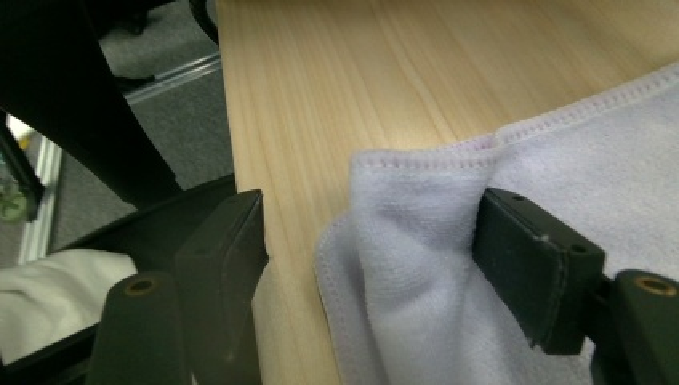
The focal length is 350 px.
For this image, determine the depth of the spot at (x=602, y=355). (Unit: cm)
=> The camera is 6.2 centimeters from the spot at (x=602, y=355).
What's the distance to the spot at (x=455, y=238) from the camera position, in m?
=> Approximately 0.094 meters.
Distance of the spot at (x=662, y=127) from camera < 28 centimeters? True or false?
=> True
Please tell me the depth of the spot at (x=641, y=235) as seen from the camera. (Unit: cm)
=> Looks like 10.5 centimeters.
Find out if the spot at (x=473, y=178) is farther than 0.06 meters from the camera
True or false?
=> True
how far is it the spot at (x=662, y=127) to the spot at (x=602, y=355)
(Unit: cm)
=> Estimated: 9.9 centimeters.
